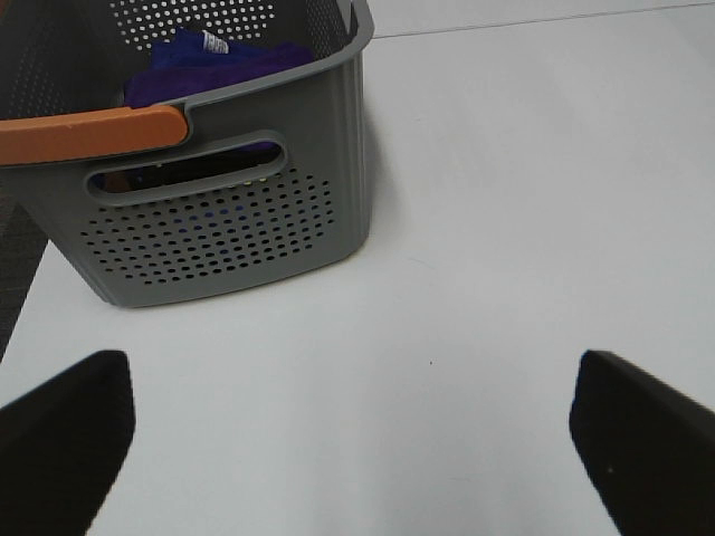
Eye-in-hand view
Tell me the sideways offset of the grey perforated basket at (222,222) relative to the end effector. (Unit: m) Answer: Left 0.086 m
Tell me the sideways offset of the orange handle at (89,132) relative to the end effector. (Unit: m) Answer: Left 0.135 m
Tell me the sideways offset of the folded purple towel at (188,82) relative to the end effector. (Unit: m) Answer: Left 0.146 m
Going by the picture from the wrist, should the gripper shift up or shift down to point at the folded purple towel at (188,82)? Answer: Up
Find the depth of the orange handle at (89,132). (Unit: m) Answer: 0.289 m
Checking: how far is the folded purple towel at (188,82) from my camera right now? (Unit: m) Answer: 0.503 m
How much further along its pointing direction must the tool tip go to reach the level of the grey perforated basket at (222,222)? (Unit: m) Answer: 0.254 m
